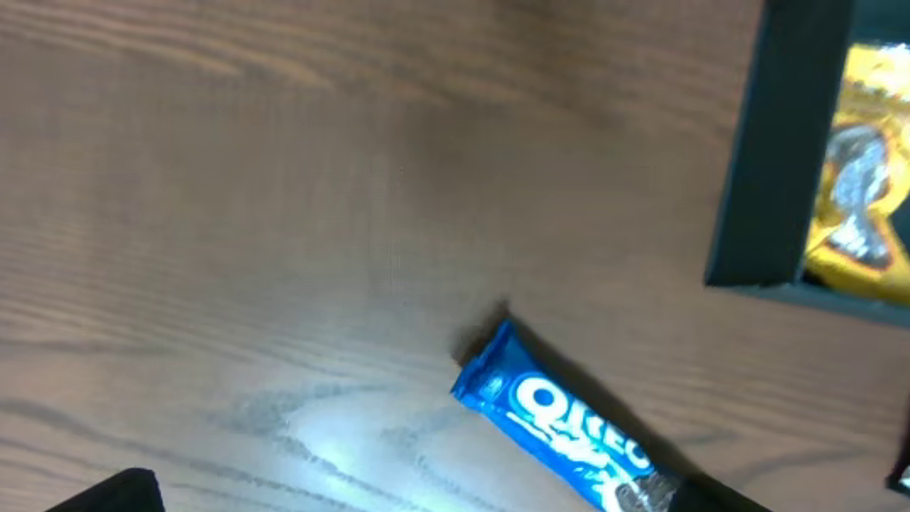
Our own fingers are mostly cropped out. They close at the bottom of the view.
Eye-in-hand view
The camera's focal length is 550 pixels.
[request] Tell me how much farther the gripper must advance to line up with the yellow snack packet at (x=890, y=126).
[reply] Around 9.5 inches to go.
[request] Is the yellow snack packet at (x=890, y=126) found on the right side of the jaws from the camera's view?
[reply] yep
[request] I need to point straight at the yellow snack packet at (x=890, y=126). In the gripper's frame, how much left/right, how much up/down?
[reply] Move 10.3 inches to the right and 1.1 inches up.
